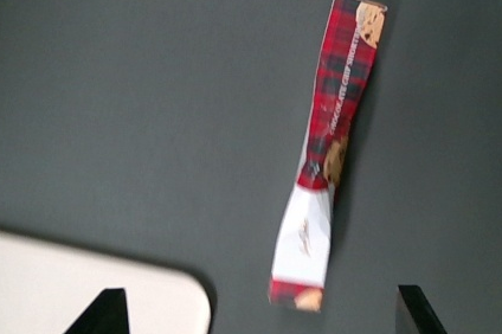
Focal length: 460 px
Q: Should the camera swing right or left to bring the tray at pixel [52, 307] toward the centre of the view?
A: left
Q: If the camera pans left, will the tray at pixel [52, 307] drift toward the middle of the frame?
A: yes
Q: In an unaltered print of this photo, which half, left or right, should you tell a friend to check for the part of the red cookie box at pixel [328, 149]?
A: right
